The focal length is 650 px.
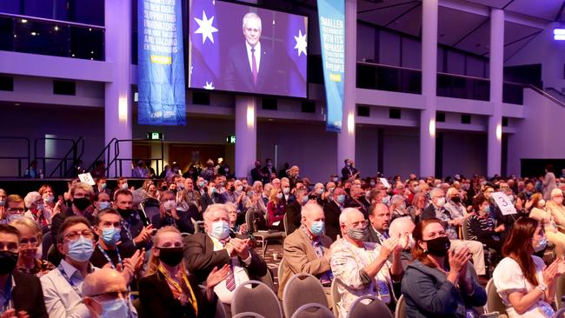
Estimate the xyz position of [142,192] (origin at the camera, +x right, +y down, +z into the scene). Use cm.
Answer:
(-232, 55, 1073)

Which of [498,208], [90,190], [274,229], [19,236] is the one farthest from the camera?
[274,229]

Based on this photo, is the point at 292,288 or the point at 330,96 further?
the point at 330,96

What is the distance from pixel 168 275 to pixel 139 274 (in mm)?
1335

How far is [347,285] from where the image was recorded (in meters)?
4.93

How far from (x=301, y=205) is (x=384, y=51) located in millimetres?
19657

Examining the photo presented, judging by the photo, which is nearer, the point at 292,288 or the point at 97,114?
the point at 292,288

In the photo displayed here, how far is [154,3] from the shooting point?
17750mm

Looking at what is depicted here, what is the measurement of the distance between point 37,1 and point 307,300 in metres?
17.9

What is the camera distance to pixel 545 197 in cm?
1858

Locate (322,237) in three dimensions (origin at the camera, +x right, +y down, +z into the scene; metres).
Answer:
(0.39, 0.77, 6.39)

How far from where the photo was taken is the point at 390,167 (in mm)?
30625

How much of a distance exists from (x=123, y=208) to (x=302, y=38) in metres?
15.6

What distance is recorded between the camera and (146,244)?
6605 millimetres

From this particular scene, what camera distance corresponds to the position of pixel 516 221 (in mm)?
4926

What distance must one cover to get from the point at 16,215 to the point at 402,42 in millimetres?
25476

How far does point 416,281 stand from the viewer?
13.8ft

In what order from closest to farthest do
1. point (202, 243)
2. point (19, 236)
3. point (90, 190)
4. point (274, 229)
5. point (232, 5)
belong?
point (19, 236), point (202, 243), point (90, 190), point (274, 229), point (232, 5)

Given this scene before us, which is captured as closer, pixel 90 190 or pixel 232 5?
pixel 90 190

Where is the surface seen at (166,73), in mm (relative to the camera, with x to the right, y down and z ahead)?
(-3219, -2375, 18047)

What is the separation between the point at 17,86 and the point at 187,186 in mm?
6963

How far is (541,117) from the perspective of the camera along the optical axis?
29500mm

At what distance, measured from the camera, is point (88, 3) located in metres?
20.4
